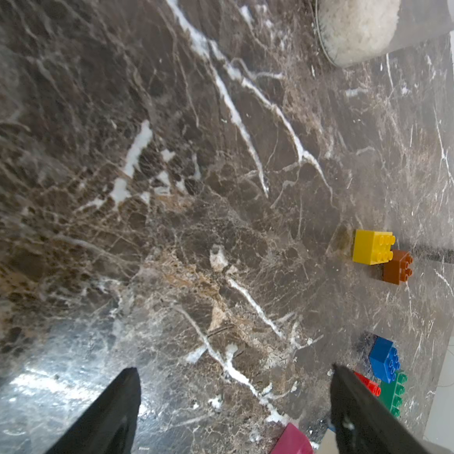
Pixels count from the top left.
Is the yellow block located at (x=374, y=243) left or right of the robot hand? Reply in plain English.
The side of the gripper that the yellow block located at (x=374, y=243) is on is the right.
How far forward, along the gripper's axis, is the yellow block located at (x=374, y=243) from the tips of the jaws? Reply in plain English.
The along-axis distance from the fingertips to the yellow block located at (x=374, y=243) works out to 0.168 m.
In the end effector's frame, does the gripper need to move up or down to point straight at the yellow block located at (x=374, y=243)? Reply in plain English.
To aim directly at the yellow block located at (x=374, y=243), the end effector must shift, in its own frame, down.
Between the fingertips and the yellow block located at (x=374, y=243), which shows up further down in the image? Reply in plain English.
In the image, the fingertips appear further down.
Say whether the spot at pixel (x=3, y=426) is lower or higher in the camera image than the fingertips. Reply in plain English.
The spot at pixel (x=3, y=426) is lower in the camera image.
